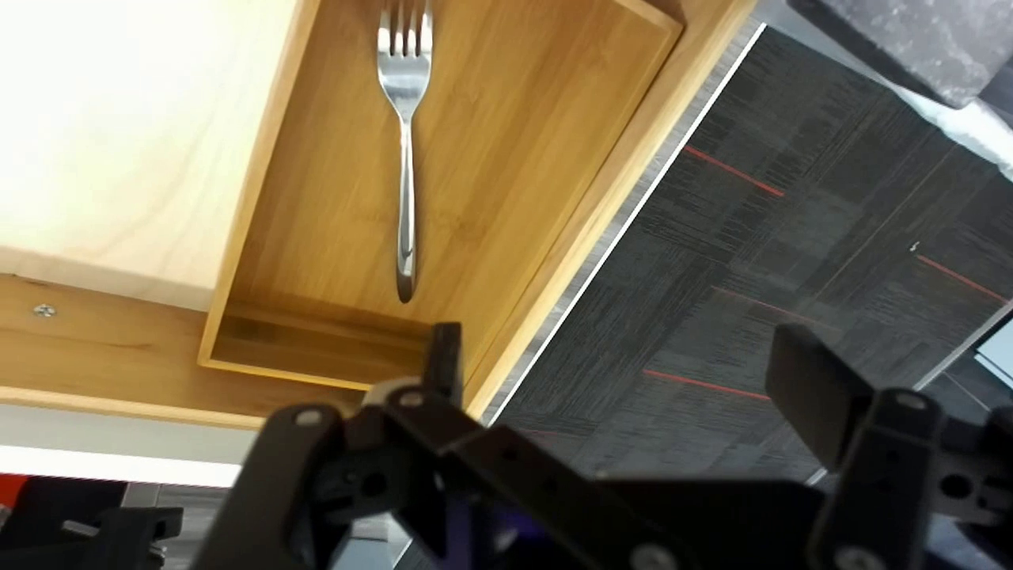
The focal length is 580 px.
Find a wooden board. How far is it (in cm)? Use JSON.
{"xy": [547, 66], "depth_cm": 31.9}
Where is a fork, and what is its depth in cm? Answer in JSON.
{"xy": [406, 34], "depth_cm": 29.0}
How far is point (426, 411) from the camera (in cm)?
11.2
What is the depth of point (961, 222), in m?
1.696
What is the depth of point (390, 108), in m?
0.311
